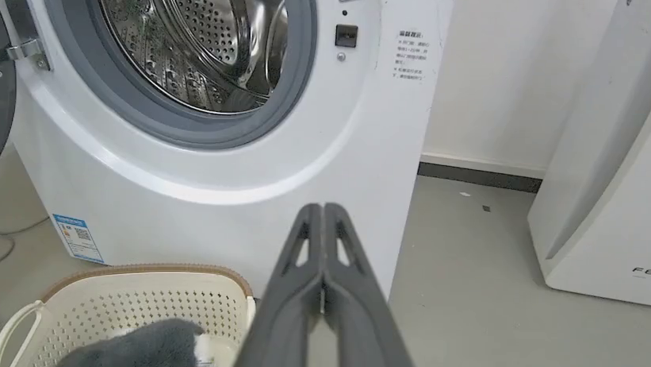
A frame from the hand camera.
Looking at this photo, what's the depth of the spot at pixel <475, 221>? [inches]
35.7 inches
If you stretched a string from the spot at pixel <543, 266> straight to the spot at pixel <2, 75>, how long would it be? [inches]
36.0 inches
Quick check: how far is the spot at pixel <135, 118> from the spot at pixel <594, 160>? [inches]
27.2 inches
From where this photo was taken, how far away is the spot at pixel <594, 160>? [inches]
24.3 inches
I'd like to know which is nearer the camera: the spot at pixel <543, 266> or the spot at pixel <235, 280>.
The spot at pixel <235, 280>
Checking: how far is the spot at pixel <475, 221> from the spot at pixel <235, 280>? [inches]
23.5 inches
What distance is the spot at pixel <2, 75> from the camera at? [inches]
18.1 inches
